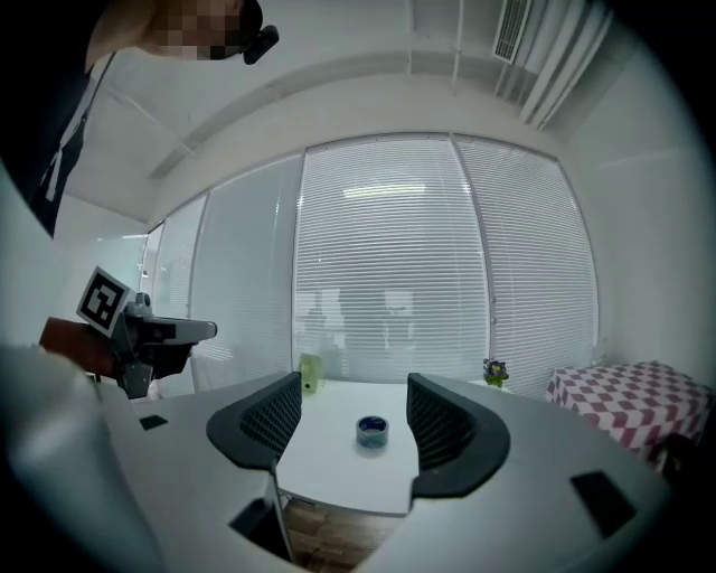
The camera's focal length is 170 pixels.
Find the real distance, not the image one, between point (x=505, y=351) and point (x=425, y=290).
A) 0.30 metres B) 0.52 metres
B
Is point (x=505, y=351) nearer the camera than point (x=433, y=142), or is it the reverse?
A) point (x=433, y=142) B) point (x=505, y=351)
B
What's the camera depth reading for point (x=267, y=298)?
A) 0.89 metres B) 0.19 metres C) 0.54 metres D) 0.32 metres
A
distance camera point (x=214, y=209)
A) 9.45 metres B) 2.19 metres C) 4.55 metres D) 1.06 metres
D
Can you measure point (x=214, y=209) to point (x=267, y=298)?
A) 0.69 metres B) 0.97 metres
B
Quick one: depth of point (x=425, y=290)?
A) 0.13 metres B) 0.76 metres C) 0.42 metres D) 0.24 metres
B
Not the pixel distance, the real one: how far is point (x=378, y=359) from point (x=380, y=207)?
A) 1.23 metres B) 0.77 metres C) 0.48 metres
B
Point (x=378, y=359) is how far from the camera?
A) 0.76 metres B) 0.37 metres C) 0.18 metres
A
